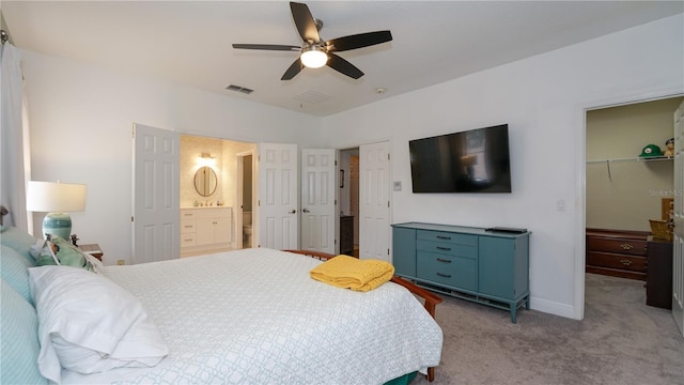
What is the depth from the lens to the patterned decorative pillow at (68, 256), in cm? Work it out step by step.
Edges: (33, 254), (100, 262)
Actual span parallel to the image plane ~ 35.1 cm
Span in pixels = sqrt((100 - 33)**2 + (262 - 254)**2) = 67 px
Focal length ~ 300 px
Depth = focal length * actual span / span in pixels = 300 * 35.1 / 67 = 157.2 cm
